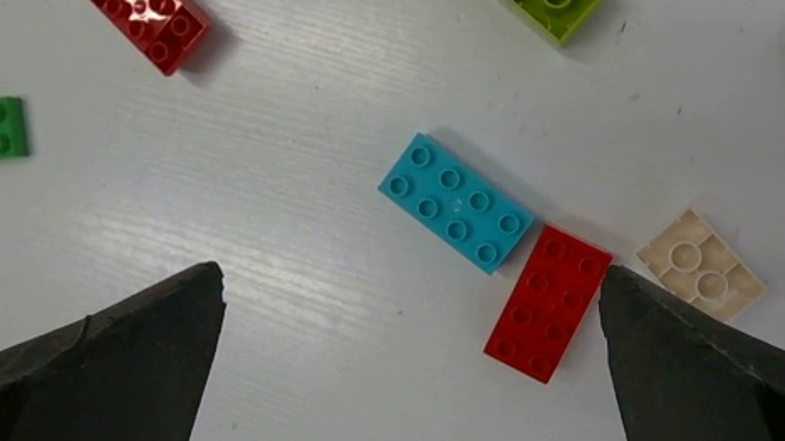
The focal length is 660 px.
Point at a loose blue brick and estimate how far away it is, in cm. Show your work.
Location: (458, 203)
Edges: (398, 160), (516, 249)
Size in pixels = sqrt((516 - 398)^2 + (249 - 160)^2) = 148 px
Actual size ≈ 6.4 cm
Distance from the camera = focal length * actual size / size in pixels = 660 * 6.4 / 148 = 28.5 cm
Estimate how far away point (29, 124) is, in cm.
34.1
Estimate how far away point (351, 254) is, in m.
0.32
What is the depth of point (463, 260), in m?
0.31
